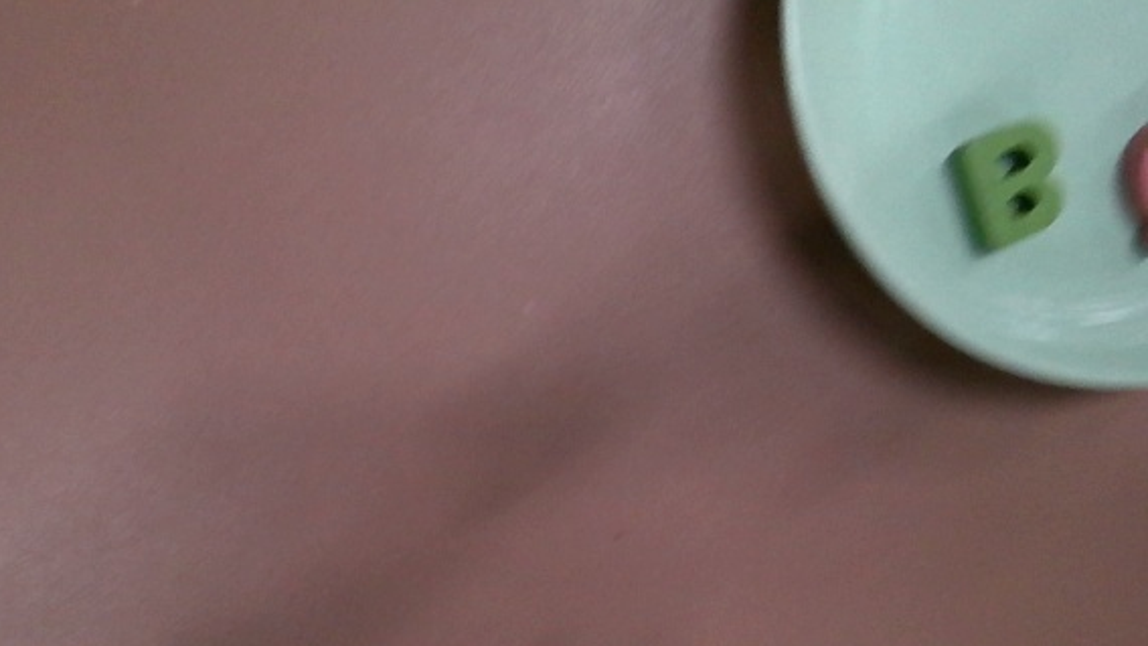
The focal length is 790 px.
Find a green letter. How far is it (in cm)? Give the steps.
Position in the image: (1001, 167)
Edges: (994, 133), (1031, 233)
Span in the image = √((1031 - 994)² + (233 - 133)²) = 107 px
Real span ≈ 3.0 cm
Depth = focal length · real span / span in the image = 790 · 3.0 / 107 = 22.1 cm
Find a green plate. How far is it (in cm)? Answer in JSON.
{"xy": [926, 39], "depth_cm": 21.4}
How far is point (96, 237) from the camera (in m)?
0.218
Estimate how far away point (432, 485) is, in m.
0.233
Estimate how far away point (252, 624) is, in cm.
23.8
